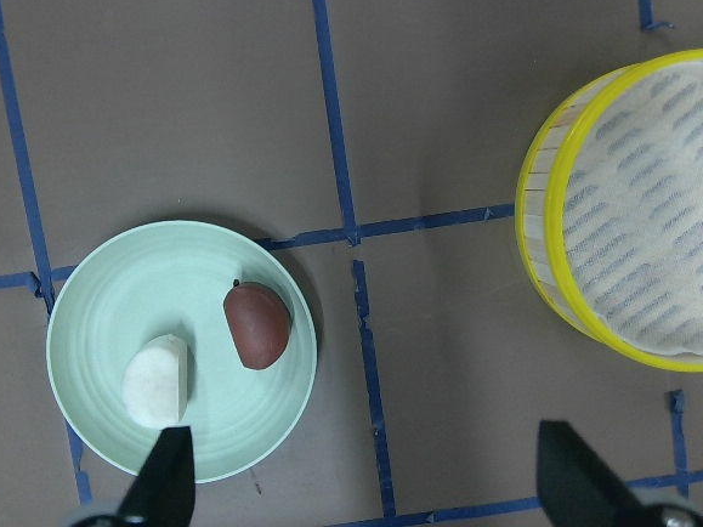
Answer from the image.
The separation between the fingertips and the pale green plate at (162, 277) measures 0.31 m.
